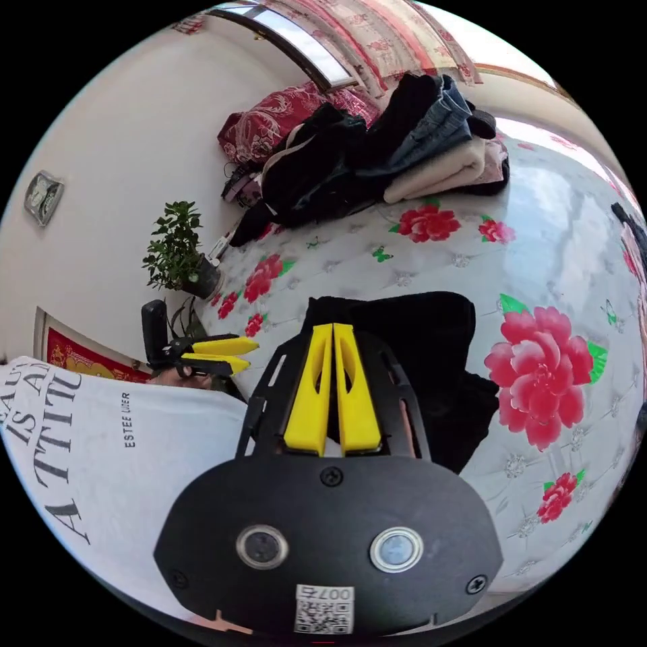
Query: What distance separates point (357, 180) from point (386, 168) in cm?
Result: 9.6 centimeters or so.
Query: What distance separates point (191, 235) from point (382, 226) in cm?
Result: 83.4 centimeters or so.
Query: What distance separates point (482, 342) from point (354, 269) in cm?
Result: 30.3 centimeters or so.
Query: quick q: point (193, 324) under 200 centimeters from the cam?
Result: Yes
